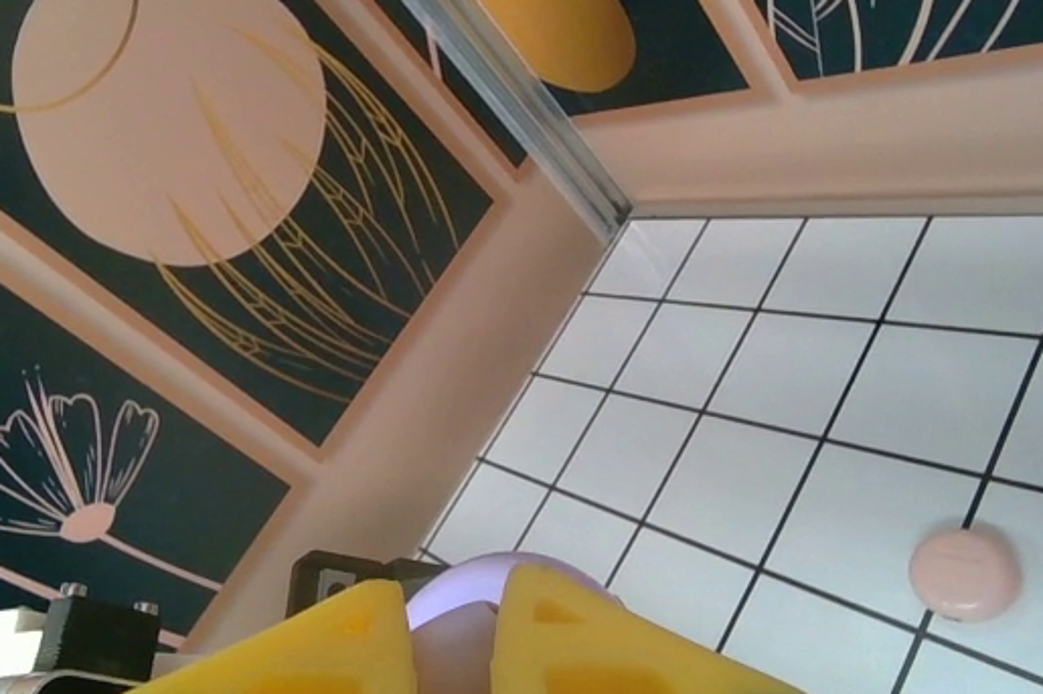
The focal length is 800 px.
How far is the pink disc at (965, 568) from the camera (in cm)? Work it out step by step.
True size ≈ 4.9 cm
Endpoints: (965, 529), (965, 622)
Size in the image = 622 − 529 = 93 px
Distance = focal length × true size ÷ size in the image = 800 × 4.9 ÷ 93 = 42.2 cm
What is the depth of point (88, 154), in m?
0.616
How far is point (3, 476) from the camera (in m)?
0.607
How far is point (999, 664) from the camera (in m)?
0.399
